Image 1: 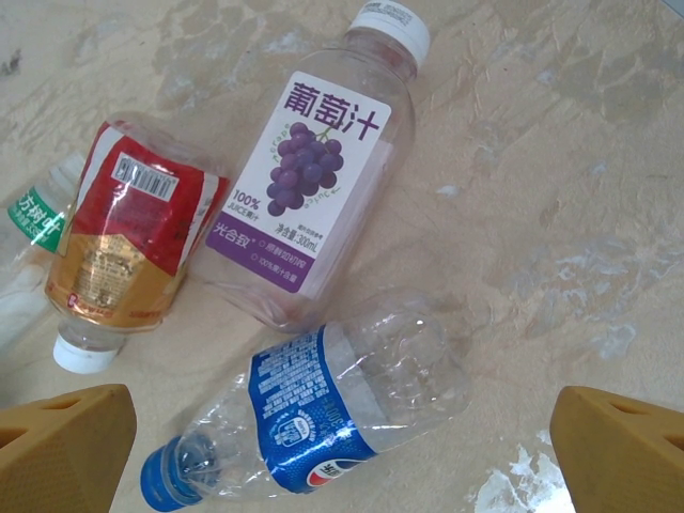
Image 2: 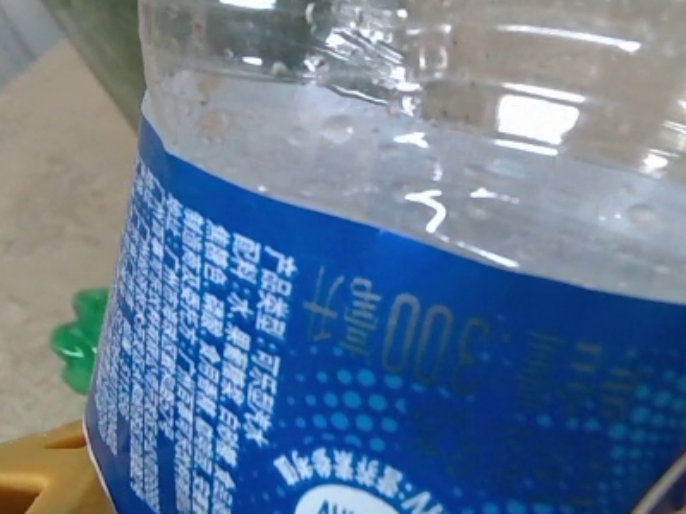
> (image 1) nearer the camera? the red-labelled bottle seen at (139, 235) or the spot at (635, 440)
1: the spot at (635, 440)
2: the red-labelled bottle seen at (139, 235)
1: the spot at (635, 440)
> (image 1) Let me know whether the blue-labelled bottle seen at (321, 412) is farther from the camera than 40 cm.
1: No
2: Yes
1: No
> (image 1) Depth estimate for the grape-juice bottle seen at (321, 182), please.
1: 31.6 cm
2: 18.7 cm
2: 18.7 cm
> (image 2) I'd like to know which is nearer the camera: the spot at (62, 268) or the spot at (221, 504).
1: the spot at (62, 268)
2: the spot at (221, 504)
2: the spot at (221, 504)
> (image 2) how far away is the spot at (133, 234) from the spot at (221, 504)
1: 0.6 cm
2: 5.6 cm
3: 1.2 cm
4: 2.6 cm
4: 2.6 cm
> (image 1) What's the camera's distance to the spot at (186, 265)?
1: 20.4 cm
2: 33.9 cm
1: 20.4 cm
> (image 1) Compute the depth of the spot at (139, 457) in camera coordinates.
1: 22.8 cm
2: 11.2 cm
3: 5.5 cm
1: 22.8 cm
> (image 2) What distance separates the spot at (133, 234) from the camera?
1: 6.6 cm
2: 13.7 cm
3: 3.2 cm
1: 6.6 cm
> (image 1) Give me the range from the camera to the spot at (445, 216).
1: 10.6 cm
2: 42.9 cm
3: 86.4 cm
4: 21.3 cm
4: 21.3 cm
